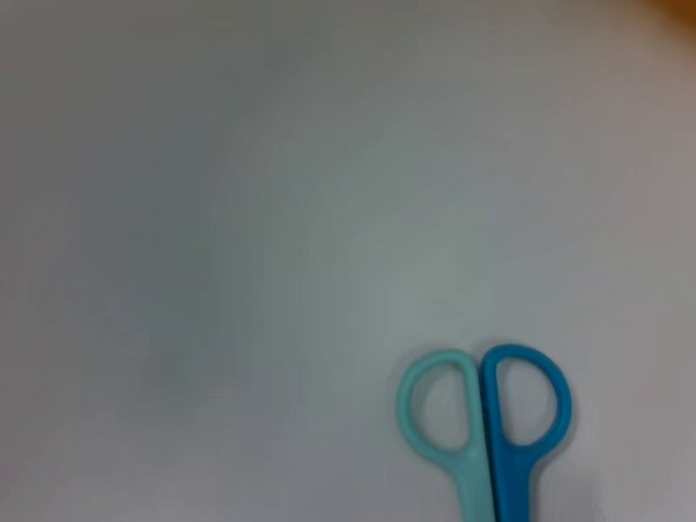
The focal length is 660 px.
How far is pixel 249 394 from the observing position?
207 millimetres

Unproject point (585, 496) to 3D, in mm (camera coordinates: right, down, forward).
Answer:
(68, 70, 198)

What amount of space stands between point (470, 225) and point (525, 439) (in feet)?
0.23

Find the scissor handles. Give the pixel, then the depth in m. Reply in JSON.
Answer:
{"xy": [504, 462], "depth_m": 0.196}

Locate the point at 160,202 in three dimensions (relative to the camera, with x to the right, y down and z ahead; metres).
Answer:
(-0.065, -0.020, 0.220)

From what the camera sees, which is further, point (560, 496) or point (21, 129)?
point (21, 129)

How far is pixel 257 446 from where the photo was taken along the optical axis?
0.668 ft

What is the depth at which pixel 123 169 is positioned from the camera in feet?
0.73

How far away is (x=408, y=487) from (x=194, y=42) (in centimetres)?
16.5

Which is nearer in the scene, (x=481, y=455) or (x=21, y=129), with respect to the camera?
(x=481, y=455)

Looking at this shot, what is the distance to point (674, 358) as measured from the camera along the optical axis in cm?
20.5

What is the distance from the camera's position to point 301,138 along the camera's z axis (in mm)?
223

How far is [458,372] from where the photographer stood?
0.21 m

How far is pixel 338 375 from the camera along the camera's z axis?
0.21 meters

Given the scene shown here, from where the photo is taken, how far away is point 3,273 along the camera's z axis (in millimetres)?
217

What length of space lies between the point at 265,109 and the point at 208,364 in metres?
0.09

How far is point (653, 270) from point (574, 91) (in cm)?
6.4

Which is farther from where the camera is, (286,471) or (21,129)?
(21,129)
